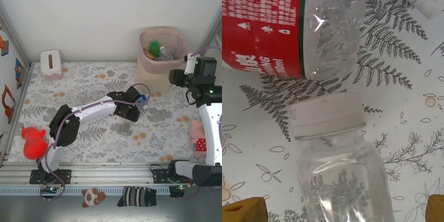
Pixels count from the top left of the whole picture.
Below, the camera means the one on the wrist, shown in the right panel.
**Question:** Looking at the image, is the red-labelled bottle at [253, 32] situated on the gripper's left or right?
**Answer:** left

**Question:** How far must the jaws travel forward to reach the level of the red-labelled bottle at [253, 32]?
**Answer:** 26 millimeters

